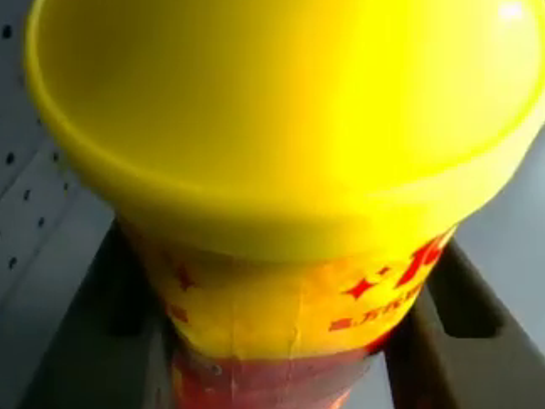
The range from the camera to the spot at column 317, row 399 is 10.1 cm.
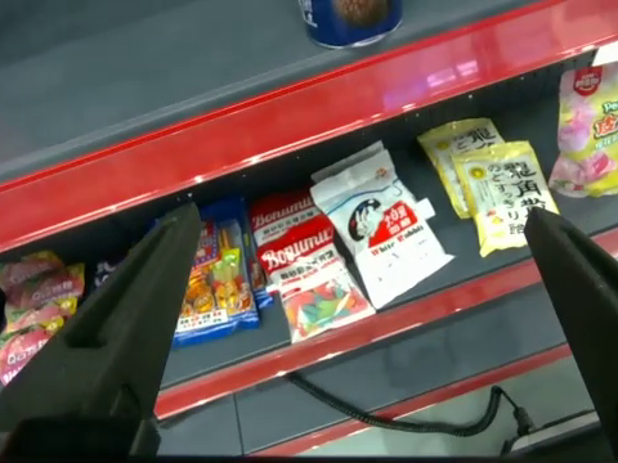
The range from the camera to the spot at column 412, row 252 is 62.0 cm.
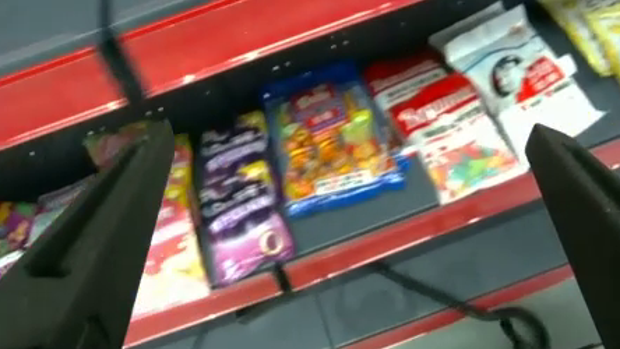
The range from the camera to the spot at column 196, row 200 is 69.2 cm.
